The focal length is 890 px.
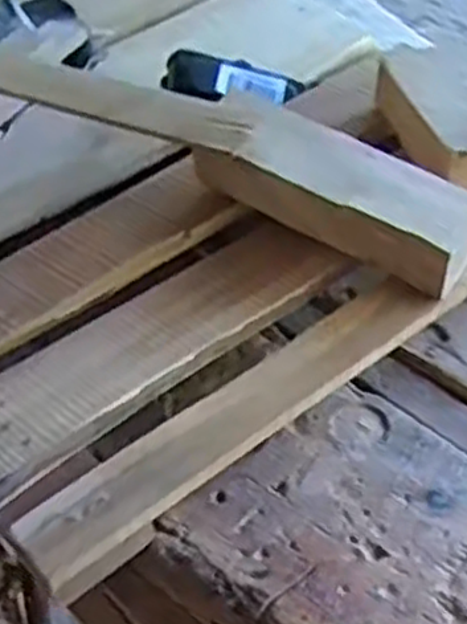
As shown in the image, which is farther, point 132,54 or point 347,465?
point 132,54

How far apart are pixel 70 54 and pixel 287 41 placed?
174 mm

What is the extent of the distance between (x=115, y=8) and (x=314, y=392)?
446mm

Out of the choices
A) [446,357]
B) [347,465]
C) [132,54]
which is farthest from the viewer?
[132,54]

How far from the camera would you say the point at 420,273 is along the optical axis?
0.523m

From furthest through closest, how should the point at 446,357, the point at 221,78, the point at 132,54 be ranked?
the point at 132,54
the point at 221,78
the point at 446,357

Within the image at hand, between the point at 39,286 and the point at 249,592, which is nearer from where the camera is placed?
the point at 249,592

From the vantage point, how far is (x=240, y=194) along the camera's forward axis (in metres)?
0.581

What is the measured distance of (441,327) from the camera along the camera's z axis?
57.8 cm

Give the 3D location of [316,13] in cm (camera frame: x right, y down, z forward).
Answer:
(6.9, -24.2, 76.5)

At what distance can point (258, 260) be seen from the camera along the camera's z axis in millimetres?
576

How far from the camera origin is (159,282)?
0.564 metres

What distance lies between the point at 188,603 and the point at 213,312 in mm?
179

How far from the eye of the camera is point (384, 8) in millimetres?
834

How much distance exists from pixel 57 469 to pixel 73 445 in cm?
1.6

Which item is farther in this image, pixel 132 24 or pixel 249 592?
pixel 132 24

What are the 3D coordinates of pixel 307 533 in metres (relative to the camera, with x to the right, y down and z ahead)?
(0.041, 0.121, 0.477)

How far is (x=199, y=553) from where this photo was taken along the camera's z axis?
0.471m

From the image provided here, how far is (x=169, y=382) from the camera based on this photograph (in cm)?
52.1

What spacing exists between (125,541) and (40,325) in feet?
0.509

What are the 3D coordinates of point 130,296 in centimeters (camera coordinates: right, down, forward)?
(-6.3, -0.9, 55.5)

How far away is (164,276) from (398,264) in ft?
0.479

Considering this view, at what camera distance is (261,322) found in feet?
1.781
